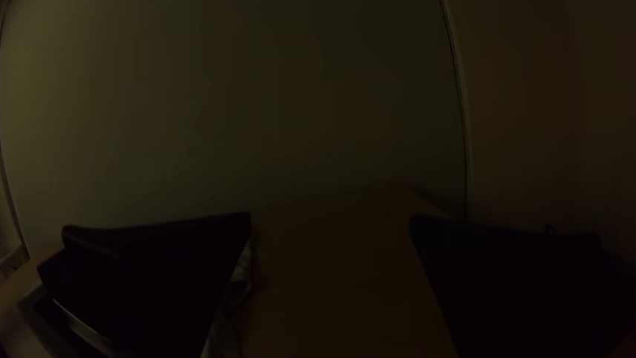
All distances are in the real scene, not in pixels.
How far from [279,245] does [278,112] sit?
300 millimetres

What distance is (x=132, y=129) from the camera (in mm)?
509

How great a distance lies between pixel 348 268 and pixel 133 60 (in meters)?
0.67

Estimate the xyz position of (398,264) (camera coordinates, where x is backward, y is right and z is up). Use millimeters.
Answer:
(-298, 100, -110)

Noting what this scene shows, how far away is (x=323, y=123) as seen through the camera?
1.885ft

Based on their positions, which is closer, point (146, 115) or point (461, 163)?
point (146, 115)

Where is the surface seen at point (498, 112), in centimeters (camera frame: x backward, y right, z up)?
(-62.5, 55.9, 19.7)

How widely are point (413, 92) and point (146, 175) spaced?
0.72 meters

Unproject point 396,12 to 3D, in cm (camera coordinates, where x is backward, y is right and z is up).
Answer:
(-53.6, 20.3, 43.3)

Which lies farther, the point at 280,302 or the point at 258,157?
the point at 258,157

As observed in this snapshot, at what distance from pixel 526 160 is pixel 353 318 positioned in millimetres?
876

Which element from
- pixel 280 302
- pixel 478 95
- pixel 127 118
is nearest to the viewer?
pixel 280 302

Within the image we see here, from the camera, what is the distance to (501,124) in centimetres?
63.7

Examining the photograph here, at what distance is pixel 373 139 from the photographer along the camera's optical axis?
1.971 feet

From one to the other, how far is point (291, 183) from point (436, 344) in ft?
1.55

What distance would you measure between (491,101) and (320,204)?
0.59m

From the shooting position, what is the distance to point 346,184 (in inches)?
24.16

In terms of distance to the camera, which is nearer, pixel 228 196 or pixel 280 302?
pixel 280 302

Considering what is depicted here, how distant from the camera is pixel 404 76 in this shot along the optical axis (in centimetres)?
57.8

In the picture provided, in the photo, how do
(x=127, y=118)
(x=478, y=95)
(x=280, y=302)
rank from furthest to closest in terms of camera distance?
1. (x=478, y=95)
2. (x=127, y=118)
3. (x=280, y=302)

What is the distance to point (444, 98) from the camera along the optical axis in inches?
23.92

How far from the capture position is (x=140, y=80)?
48.5 cm

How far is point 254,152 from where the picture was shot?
1.858ft
